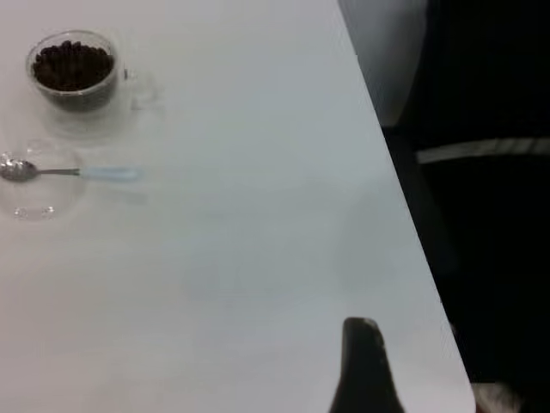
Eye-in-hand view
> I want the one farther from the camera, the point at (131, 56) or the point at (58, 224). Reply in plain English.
That would be the point at (131, 56).
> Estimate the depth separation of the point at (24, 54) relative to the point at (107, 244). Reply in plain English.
By about 10.8 cm.
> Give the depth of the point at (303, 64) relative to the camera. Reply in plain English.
64.5 cm, roughly.
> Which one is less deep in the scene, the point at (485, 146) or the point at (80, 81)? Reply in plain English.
The point at (80, 81) is closer to the camera.
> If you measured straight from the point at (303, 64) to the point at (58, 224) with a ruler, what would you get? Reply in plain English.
Close to 34.2 cm.
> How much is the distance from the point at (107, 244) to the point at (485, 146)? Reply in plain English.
approx 73.6 cm
